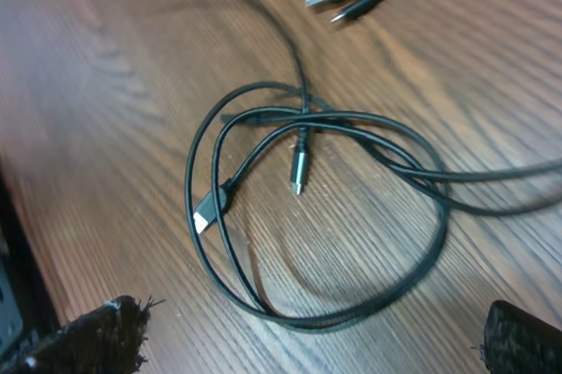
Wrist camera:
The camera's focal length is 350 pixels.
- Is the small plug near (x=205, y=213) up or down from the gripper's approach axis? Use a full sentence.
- In gripper coordinates, the vertical direction toward the small plug near (x=205, y=213) is down.
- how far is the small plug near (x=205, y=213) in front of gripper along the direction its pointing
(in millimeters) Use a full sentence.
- The gripper's remaining advance to be level with the small plug near (x=205, y=213) is 150mm.
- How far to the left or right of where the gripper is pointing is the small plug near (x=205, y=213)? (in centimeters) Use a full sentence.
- The TCP must translate sideways to align with the small plug near (x=205, y=213), by 8.4cm to the left.
